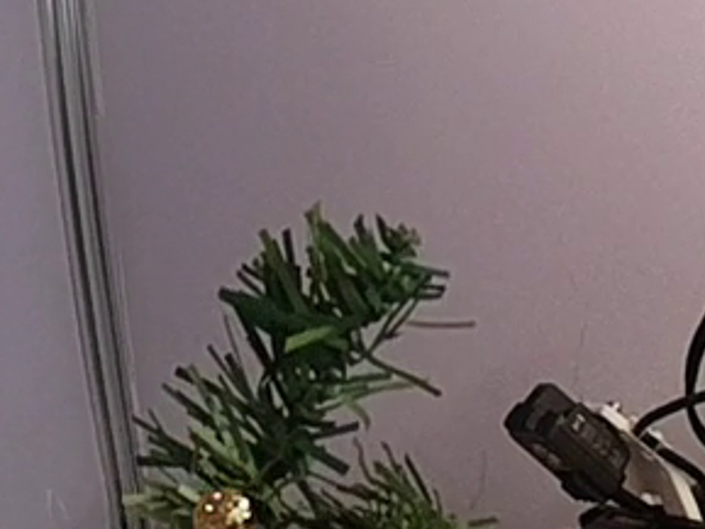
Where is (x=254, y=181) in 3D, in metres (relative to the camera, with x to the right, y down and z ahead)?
(-0.085, -0.073, 0.715)

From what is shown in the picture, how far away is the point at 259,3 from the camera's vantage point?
0.667m

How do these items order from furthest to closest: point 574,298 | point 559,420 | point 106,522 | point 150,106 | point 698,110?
point 106,522 > point 150,106 > point 574,298 > point 698,110 > point 559,420

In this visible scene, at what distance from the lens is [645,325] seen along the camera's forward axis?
2.136 feet

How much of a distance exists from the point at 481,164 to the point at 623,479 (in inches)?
14.25

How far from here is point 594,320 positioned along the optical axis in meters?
0.663

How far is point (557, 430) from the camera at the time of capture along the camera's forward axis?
33.1 centimetres

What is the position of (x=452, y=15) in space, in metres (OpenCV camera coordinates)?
(0.082, -0.193, 0.626)

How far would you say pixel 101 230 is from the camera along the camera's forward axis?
769 mm

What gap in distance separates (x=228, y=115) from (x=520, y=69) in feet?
0.839

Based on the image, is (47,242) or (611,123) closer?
(611,123)

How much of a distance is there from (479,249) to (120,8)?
38.5cm

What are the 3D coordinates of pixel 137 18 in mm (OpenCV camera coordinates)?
(-192, -222, 702)

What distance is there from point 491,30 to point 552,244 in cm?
17.7

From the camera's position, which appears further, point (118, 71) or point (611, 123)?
point (118, 71)

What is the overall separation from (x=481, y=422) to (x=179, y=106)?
0.390 meters

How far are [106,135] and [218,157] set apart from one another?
0.389 feet

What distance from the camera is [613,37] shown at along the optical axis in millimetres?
596

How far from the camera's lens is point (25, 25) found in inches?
26.67

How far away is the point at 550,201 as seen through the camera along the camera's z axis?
2.120 feet

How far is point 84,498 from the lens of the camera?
78.6 centimetres

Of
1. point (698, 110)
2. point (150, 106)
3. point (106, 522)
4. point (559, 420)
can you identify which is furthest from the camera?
point (106, 522)

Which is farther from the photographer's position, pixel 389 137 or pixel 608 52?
pixel 389 137
